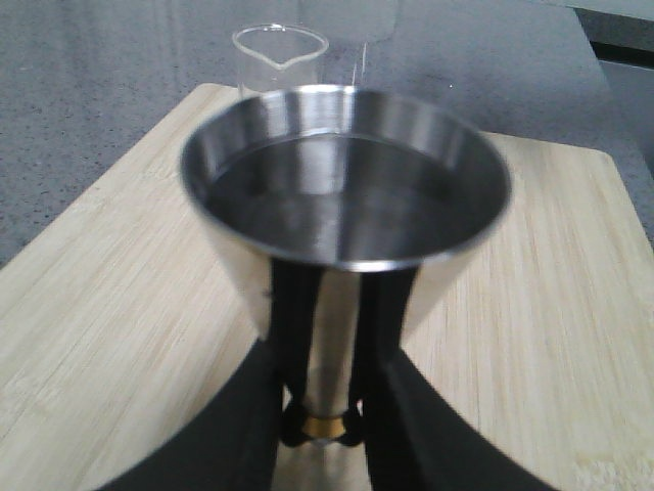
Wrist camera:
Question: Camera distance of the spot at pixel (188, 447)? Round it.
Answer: 0.07 m

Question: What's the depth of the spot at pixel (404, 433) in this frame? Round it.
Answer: 0.08 m

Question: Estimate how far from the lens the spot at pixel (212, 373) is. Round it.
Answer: 0.17 m

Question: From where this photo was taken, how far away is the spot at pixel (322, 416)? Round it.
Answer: 0.10 m

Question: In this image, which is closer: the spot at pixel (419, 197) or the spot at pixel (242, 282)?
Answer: The spot at pixel (242, 282)

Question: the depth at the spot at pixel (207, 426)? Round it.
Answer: 0.08 m

